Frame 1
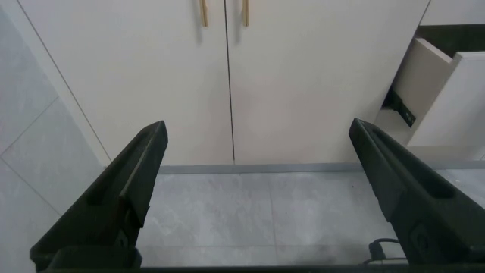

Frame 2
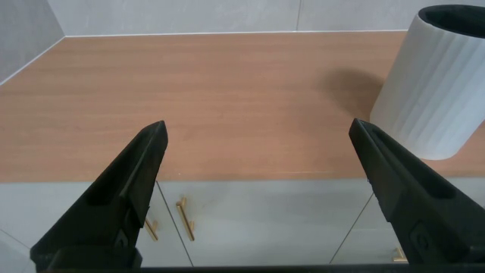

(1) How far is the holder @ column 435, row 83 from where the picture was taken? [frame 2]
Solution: 30.4 centimetres
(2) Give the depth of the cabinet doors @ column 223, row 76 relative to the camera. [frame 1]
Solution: 57.5 centimetres
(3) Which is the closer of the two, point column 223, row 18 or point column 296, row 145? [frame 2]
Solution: point column 296, row 145
